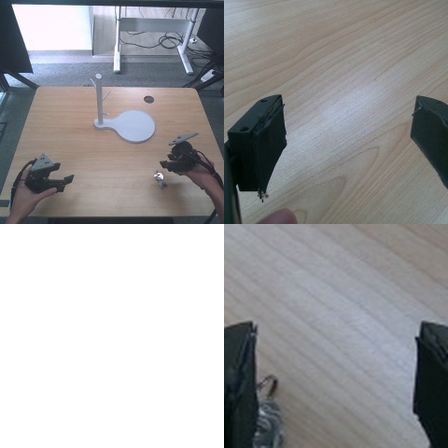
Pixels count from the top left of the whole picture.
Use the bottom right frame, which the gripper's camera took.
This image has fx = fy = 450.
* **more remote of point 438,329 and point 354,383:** point 354,383
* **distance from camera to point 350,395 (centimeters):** 17.1
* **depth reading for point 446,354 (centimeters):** 9.0
